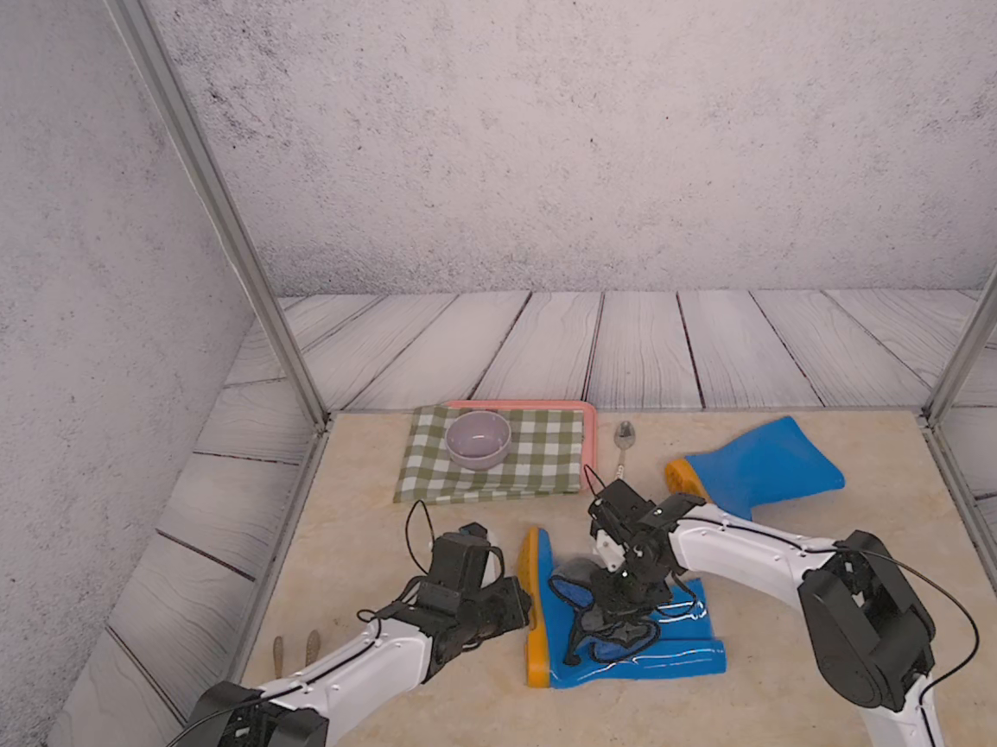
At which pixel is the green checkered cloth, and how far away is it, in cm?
(544, 457), 116.0 cm
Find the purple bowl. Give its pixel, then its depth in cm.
(479, 439), 113.9 cm
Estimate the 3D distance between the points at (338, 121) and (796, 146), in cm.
62.5
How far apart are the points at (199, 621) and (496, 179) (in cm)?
74.5
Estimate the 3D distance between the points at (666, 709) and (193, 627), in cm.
65.2
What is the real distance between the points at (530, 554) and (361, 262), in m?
0.54
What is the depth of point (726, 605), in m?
0.98
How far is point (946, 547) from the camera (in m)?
1.04
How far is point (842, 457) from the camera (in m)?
1.17
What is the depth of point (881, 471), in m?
1.14
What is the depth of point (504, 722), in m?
0.87
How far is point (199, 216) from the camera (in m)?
0.92
